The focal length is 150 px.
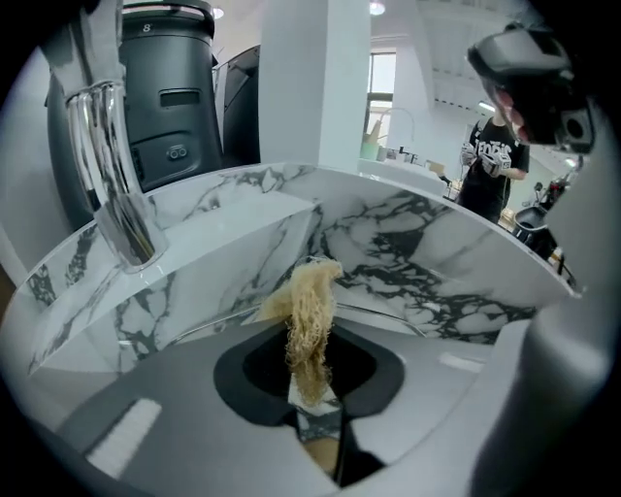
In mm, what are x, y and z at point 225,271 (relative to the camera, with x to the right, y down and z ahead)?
(-71, 22, 118)

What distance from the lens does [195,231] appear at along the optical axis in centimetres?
12.1

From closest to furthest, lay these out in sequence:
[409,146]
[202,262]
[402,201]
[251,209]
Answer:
[202,262] → [402,201] → [251,209] → [409,146]

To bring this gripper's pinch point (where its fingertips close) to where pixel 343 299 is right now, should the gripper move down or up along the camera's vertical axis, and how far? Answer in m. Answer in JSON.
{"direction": "down", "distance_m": 0.029}

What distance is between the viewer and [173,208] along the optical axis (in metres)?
0.12

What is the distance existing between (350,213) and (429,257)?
0.328 feet

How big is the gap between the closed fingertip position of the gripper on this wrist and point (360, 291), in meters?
0.13

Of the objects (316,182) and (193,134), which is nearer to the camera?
(316,182)

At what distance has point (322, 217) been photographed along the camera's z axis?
0.20m

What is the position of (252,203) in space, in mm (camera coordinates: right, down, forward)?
(-67, -54, 174)

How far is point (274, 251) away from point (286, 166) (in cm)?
13.4

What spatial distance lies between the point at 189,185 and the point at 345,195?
0.590 feet

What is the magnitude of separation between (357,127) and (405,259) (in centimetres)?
39.5

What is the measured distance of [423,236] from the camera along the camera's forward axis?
0.398ft

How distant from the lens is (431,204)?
0.344ft

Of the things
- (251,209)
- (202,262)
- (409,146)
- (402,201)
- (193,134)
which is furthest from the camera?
(409,146)

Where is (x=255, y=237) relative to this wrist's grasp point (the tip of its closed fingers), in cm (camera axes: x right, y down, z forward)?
(-5.4, -6.1, 1.9)

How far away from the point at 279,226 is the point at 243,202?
7.1 centimetres

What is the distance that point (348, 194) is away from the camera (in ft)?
0.52

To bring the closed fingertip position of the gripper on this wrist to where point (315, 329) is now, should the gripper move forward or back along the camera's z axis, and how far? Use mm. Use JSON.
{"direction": "back", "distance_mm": 31}

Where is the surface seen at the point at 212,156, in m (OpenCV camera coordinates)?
(-0.309, -0.292, 0.386)

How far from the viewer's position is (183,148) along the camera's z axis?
11.64 inches

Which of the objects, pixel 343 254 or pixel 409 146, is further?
pixel 409 146

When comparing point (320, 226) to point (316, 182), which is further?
point (320, 226)

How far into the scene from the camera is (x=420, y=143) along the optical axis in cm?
259.6

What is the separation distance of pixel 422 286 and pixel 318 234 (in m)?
0.15

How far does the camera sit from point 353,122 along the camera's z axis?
310mm
